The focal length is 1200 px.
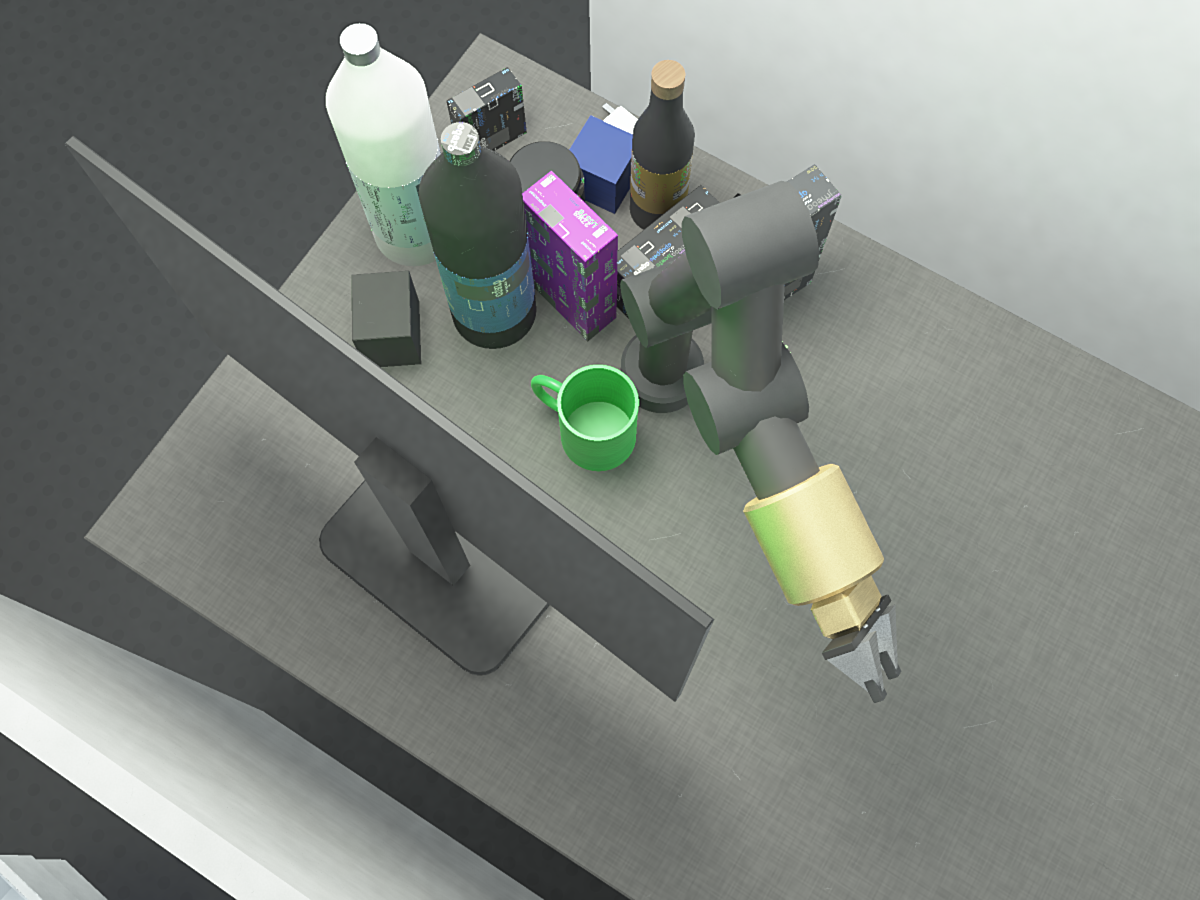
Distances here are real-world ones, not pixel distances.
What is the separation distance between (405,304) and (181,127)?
4.596 ft

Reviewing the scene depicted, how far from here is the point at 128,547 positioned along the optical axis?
3.812ft

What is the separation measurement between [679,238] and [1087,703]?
1.913 ft

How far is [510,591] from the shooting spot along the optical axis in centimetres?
113.6

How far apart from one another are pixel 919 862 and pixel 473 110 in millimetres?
837

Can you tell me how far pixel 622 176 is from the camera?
123.5 centimetres

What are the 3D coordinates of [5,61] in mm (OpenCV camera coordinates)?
(-1178, -770, 2378)

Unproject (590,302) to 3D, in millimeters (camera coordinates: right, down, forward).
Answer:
(-9, -142, 1152)

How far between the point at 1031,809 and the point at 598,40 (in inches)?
45.39

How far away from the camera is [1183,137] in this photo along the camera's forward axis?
4.094ft

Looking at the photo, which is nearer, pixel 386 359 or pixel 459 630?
pixel 459 630

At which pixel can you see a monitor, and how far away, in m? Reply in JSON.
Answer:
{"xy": [419, 480], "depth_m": 0.889}

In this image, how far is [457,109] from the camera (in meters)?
1.222

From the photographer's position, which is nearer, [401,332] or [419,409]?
[419,409]

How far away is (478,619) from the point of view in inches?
44.39

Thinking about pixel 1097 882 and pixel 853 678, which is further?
pixel 1097 882

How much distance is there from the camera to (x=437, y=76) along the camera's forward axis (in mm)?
2362

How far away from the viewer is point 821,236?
114.7 centimetres

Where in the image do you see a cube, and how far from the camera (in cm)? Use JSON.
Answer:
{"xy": [604, 163], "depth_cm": 122.9}
